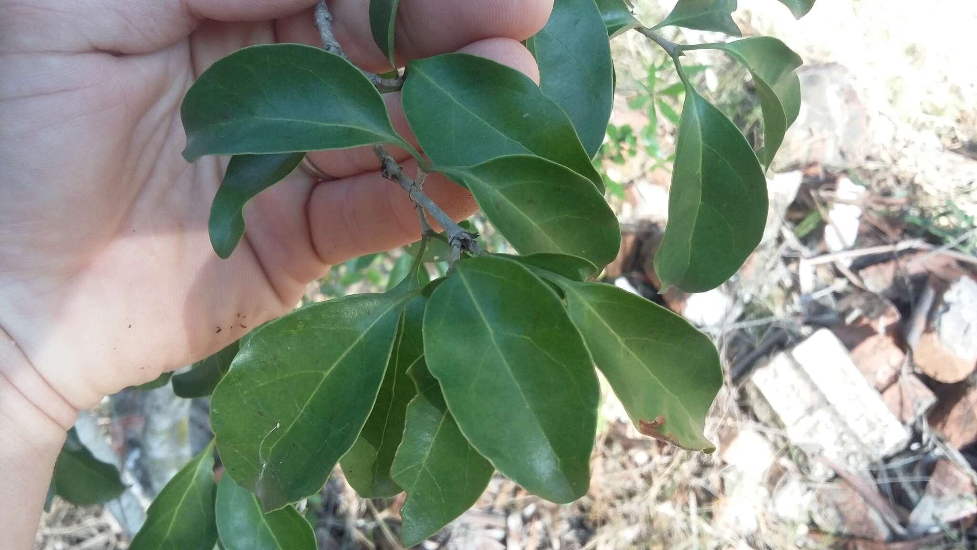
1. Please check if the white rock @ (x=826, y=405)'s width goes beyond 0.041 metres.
Yes
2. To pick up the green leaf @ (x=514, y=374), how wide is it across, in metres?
Maybe 0.041 metres.
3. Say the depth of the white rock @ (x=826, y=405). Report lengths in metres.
That's 0.707 metres.
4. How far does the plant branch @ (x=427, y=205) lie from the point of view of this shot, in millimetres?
Depth: 270 millimetres.
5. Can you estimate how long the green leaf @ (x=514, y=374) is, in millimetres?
Roughly 73 millimetres at its longest.
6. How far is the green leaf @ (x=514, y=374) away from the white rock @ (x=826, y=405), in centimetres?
Best guess: 55.5 centimetres.
